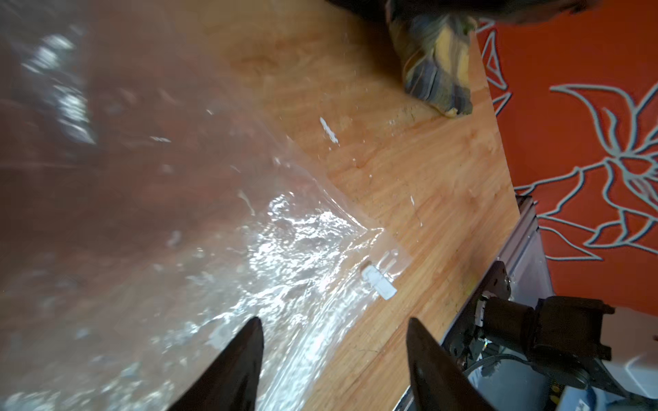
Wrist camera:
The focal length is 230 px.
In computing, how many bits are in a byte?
Eight bits
How far is pixel column 230, row 50 away from the vacuum bag near column 213, row 213? Answer in millimetres.
119
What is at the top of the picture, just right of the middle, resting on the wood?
It is a piece of plaid cloth with yellow and dark grey in it.
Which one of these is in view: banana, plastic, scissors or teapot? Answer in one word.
Plastic
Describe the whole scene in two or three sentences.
A clear plastic sheet or bag lies across a light wooden tabletop, with a bit of plaid cloth near the top edge. Two dark gripper fingers reach in from the bottom. On the right, past the table's edge, there is an orange-red surface with pale line designs and some dark equipment.
